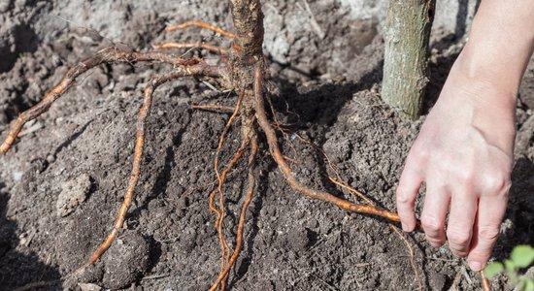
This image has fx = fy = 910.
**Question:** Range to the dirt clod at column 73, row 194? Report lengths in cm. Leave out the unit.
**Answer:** 80.2

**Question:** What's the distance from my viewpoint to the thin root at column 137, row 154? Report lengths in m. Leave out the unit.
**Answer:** 0.784

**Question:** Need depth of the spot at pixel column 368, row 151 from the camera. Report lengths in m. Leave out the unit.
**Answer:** 0.829

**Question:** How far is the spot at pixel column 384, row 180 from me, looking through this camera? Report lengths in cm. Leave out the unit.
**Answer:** 81.7

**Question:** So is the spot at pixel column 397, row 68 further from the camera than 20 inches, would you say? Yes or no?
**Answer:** Yes.

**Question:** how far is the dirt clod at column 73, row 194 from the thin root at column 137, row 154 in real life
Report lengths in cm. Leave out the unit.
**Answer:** 7.1

